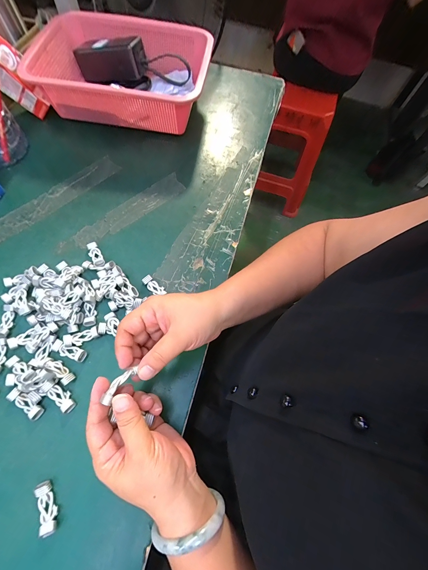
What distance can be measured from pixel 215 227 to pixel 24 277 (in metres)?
0.29

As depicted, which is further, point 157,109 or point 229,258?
point 157,109

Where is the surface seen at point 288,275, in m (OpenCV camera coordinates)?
(0.093, -0.010, 0.309)

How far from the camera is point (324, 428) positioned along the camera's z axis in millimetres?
165

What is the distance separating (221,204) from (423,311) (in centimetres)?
31.9

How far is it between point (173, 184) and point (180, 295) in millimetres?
257

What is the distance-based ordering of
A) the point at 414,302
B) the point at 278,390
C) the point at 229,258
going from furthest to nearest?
the point at 229,258, the point at 278,390, the point at 414,302

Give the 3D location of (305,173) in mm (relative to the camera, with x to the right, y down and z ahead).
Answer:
(411, -500, 1150)

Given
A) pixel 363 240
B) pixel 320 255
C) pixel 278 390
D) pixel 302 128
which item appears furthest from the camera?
pixel 302 128

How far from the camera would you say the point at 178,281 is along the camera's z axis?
35.2 centimetres

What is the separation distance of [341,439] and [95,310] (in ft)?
0.99

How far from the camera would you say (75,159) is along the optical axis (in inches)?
17.12

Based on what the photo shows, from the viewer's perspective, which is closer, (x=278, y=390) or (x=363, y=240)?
(x=278, y=390)

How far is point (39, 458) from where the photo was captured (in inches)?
9.77

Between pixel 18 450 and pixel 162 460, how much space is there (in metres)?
0.19

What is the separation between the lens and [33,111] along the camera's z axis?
45.0cm

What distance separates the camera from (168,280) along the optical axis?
1.153 feet

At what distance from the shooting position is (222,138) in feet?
1.57

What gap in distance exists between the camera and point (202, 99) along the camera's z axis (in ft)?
1.69

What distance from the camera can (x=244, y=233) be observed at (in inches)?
50.16

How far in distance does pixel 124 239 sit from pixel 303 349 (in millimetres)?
299

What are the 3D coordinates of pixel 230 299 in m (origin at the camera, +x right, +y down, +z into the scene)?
(0.017, 0.017, 0.257)

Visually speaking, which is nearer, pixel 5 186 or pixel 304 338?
pixel 304 338
